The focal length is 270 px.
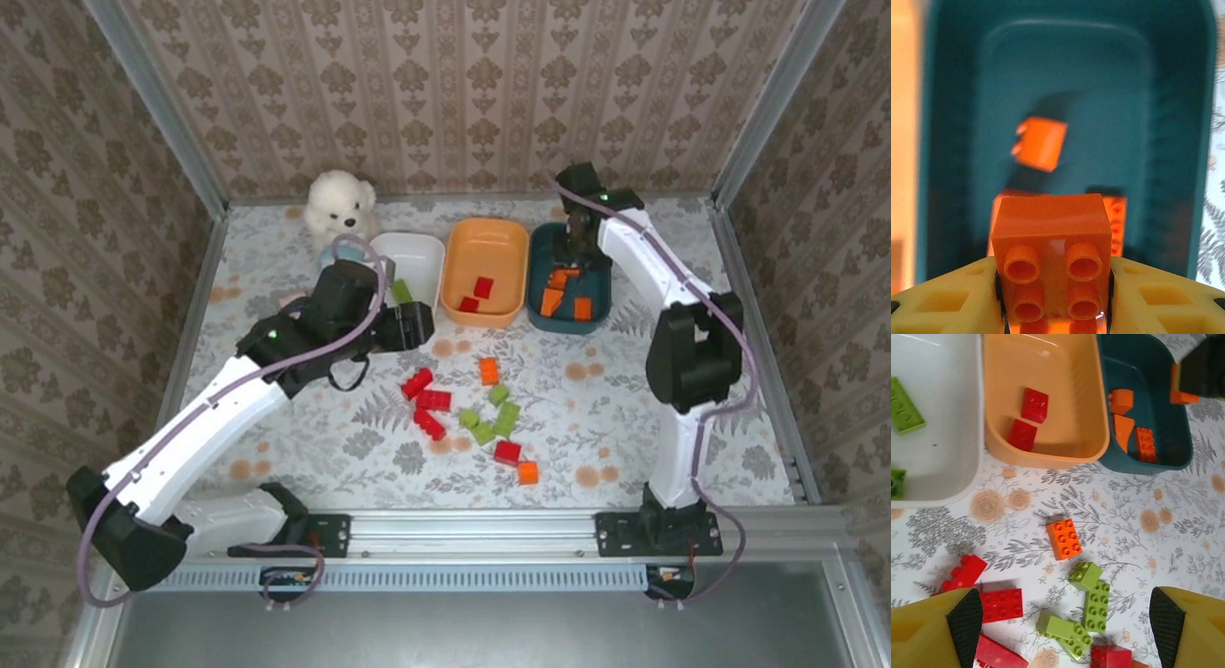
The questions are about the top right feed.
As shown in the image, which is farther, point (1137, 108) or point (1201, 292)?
point (1137, 108)

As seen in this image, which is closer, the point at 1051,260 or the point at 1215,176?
the point at 1051,260

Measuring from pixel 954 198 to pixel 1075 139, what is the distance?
0.328 feet

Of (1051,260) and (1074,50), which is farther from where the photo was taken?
(1074,50)

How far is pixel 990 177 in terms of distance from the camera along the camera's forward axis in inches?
8.38

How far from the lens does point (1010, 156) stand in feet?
0.70

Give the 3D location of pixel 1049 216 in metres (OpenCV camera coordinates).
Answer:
(-0.003, 0.014, 0.077)

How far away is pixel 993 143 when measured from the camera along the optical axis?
21.2 cm

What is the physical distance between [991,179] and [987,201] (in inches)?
0.71

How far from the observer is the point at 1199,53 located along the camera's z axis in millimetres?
161

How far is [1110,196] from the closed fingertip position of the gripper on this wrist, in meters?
0.13

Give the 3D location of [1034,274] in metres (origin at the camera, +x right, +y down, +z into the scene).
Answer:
(-0.006, 0.028, 0.071)

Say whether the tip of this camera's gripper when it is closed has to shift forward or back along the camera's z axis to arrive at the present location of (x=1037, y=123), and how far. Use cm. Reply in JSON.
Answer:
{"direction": "forward", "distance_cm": 9.4}

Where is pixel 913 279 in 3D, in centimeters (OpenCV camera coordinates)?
(-8.4, 6.6, 15.5)

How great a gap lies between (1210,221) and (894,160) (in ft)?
0.86

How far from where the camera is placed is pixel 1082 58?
0.687 feet

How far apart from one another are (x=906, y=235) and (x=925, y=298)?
0.18 meters

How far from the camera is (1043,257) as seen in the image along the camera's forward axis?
0.07 meters

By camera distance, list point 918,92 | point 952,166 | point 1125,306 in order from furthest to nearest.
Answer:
point 952,166
point 918,92
point 1125,306

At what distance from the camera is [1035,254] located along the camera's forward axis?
0.07 meters

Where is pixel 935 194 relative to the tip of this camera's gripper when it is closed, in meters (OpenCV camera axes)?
(-0.073, -0.019, 0.068)

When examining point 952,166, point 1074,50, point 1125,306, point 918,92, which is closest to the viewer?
point 1125,306

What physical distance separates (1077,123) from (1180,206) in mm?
95

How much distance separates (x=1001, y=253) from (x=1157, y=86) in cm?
18.2

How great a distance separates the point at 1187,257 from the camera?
16.4cm

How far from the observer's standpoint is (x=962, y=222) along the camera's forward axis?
200 millimetres

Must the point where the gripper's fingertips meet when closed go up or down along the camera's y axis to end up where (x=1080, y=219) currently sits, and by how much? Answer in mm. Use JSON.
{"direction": "up", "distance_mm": 21}
